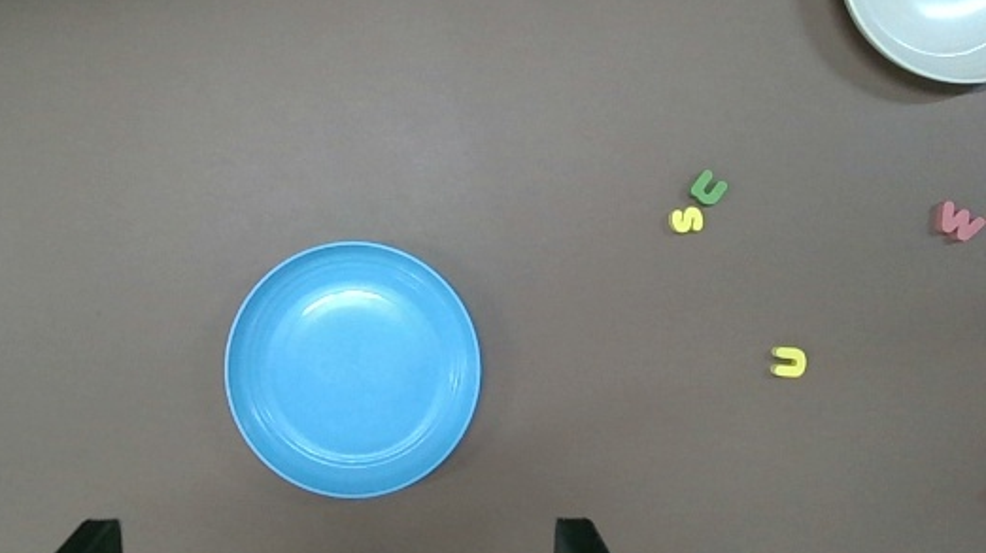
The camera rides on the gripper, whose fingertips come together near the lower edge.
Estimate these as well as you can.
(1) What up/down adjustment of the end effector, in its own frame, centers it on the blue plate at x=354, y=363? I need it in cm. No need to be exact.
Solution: 6 cm down
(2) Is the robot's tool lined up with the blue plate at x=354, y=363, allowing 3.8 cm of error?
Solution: nope
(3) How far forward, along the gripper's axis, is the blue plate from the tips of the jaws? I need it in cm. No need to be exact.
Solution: ~41 cm
